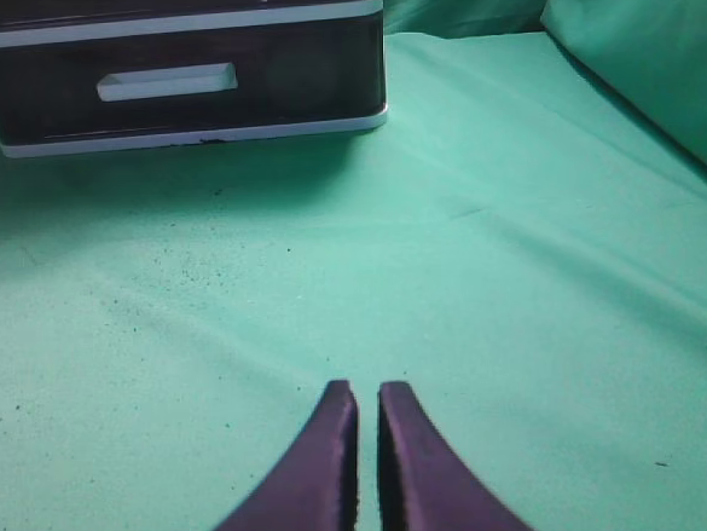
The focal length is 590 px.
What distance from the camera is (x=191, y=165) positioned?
0.481 m

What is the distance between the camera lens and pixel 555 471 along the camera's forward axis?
247mm

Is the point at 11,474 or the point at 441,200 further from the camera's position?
the point at 441,200

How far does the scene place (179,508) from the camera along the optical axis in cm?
25.3

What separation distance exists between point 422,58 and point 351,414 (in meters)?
0.563

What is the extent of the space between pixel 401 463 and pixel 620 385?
22.5cm

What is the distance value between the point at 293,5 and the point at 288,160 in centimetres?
11.4

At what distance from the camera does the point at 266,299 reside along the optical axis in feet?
1.137

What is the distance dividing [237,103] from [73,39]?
128mm

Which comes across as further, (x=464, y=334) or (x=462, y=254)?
(x=462, y=254)

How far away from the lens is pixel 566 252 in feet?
1.150

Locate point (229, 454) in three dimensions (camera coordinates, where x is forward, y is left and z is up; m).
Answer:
(0.271, 0.055, -0.084)

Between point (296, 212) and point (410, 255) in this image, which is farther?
point (296, 212)

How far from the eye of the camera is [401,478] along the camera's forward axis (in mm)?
82

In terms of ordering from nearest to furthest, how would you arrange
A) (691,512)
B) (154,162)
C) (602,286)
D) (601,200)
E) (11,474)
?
1. (691,512)
2. (11,474)
3. (602,286)
4. (601,200)
5. (154,162)

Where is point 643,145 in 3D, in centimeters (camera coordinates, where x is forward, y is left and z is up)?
(43.4, -21.4, 8.9)

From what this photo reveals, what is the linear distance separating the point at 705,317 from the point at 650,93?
0.230m

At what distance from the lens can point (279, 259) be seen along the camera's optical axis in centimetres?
37.4

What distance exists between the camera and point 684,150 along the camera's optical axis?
0.426 m

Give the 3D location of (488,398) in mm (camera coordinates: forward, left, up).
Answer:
(278, -63, -62)

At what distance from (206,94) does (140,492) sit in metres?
0.321

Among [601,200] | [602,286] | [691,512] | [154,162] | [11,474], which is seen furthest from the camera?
[154,162]

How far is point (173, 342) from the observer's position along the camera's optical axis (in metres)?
0.328
